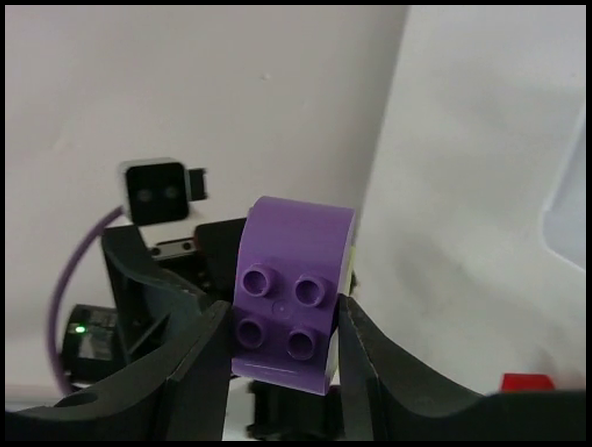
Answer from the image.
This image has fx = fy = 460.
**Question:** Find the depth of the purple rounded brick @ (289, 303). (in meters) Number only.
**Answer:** 0.135

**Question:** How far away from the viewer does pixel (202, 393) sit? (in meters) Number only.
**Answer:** 0.096

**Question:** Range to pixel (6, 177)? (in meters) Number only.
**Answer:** 0.644

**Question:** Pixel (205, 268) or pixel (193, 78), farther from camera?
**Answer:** pixel (193, 78)

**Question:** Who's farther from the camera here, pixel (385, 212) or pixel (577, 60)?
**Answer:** pixel (385, 212)

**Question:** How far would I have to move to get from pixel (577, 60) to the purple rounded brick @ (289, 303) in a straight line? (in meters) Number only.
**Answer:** 0.280

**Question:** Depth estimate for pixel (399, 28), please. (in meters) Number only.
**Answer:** 0.664

